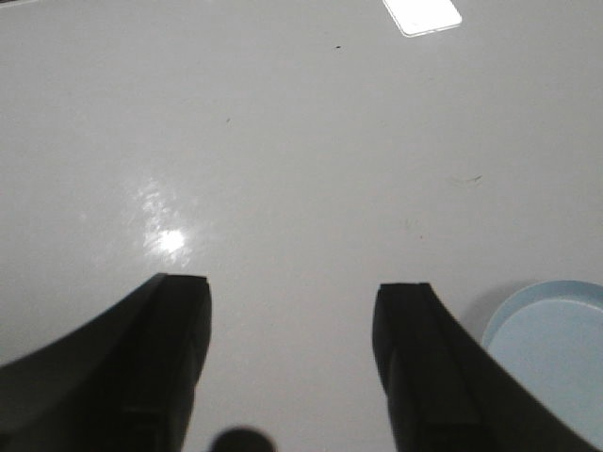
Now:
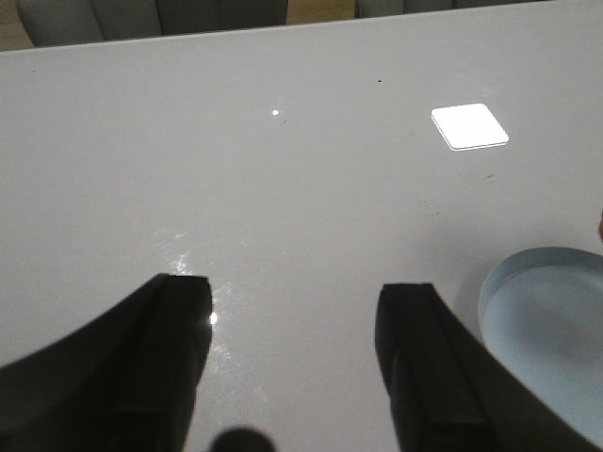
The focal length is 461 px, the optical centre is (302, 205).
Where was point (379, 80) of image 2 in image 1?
[339, 43]
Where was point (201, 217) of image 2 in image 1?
[140, 274]
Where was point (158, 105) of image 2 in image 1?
[63, 106]
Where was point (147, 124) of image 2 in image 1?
[52, 138]
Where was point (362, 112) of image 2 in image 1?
[323, 95]
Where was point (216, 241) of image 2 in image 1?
hidden
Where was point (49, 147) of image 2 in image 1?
out of view
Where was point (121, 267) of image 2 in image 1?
hidden
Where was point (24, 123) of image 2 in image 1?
out of view
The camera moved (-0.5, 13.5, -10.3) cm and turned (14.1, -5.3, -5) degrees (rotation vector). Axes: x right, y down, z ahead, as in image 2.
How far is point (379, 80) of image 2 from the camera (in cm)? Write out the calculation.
Match in image 1: (339, 43)
Lens distortion: small
Corrected for the turn = (339, 43) rotated by (-14.1, 5.3, 5) degrees = (388, 167)
Parallax in y = 167 − 80 = 87 px
Pixels from centre = 167 − 205 = -38 px
Depth = (focal length × move down − pixels from centre × move ahead) ÷ parallax = (461 × 13.5 − (-38) × (-10.3)) ÷ 87 = (6223.5 − 391.4) ÷ 87 = 5832.1 ÷ 87 = 67.0 cm
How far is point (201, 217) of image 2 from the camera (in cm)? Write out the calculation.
Match in image 1: (140, 274)
Lens distortion: small
Corrected for the turn = (140, 274) rotated by (-14.1, 5.3, 5) degrees = (167, 379)
Parallax in y = 379 − 217 = 162 px
Pixels from centre = 379 − 205 = 174 px
Depth = (focal length × move down − pixels from centre × move ahead) ÷ parallax = (461 × 13.5 − 174 × (-10.3)) ÷ 162 = (6223.5 − (-1792.2)) ÷ 162 = 8015.7 ÷ 162 = 49.5 cm
